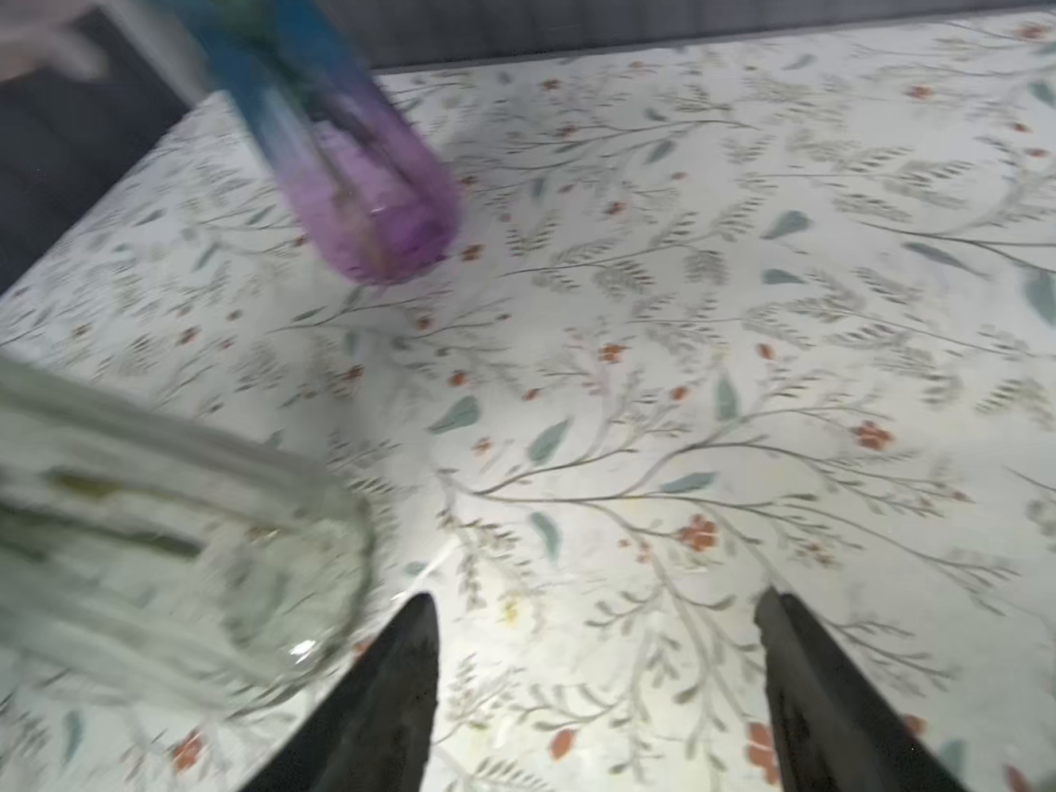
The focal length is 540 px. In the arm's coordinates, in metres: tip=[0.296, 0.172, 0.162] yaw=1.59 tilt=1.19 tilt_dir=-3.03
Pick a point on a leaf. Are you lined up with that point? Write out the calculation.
Leaf: pixel (465, 414)
Spot straight below the gripper: (687, 722)
Gap right in the picture ≈ -0.112 m
Gap up in the picture ≈ 0.140 m
Picture right, in the arm's axes = (cos(yaw), sin(yaw)) = (cos(1.59), sin(1.59)) = (-0.019, 1.000)
Picture up, in the arm's axes = (-sin(yaw), cos(yaw)) = (-1.000, -0.019)
Move = gap right · picture right + gap up · picture up = -0.112 · (-0.019, 1.000) + 0.140 · (-1.000, -0.019) = (-0.138, -0.115) m
Target = tip + move = (0.296, 0.172) + (-0.138, -0.115) = (0.158, 0.057) m
Distance to move = √((-0.138)² + (-0.115)²) = 0.180 m
Lined up (within 0.02 m)? 0.180 ≥ 0.02, so no
